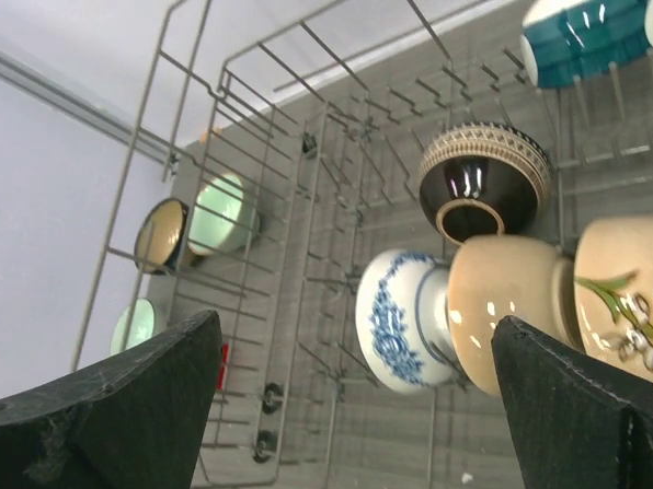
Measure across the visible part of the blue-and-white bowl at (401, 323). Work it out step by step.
Physical size ~ 11.0 cm
Edges: (397, 250), (409, 393)
Apparent size = sqrt((409 - 397)**2 + (393 - 250)**2) = 144 px
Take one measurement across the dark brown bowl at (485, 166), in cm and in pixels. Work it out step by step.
Physical size ~ 9.9 cm
Edges: (421, 183), (549, 183)
Apparent size = 549 - 421 = 128 px
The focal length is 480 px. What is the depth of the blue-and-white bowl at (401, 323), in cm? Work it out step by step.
Depth = focal length * physical size / apparent size = 480 * 11.0 / 144 = 36.7 cm
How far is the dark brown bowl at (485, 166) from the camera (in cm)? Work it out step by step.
Depth = focal length * physical size / apparent size = 480 * 9.9 / 128 = 37.1 cm
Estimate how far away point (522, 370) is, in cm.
12.3
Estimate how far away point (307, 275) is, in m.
0.592
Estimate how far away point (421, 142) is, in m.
0.545
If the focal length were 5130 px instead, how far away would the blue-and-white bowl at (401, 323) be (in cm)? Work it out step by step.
Depth = focal length * physical size / apparent size = 5130 * 11.0 / 144 = 391.9 cm
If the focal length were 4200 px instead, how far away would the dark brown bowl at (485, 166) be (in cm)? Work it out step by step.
Depth = focal length * physical size / apparent size = 4200 * 9.9 / 128 = 324.8 cm
